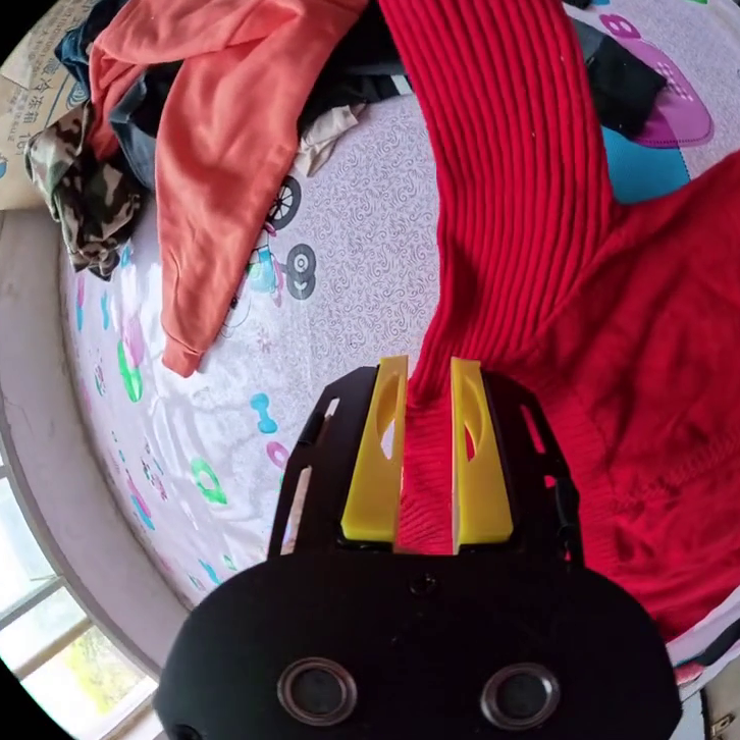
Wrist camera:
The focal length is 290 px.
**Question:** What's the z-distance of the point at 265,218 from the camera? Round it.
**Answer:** ~8 in

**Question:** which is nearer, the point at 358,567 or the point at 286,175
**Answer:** The point at 358,567

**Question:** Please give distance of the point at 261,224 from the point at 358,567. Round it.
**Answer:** ~9 in

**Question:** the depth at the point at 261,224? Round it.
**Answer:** ~8 in

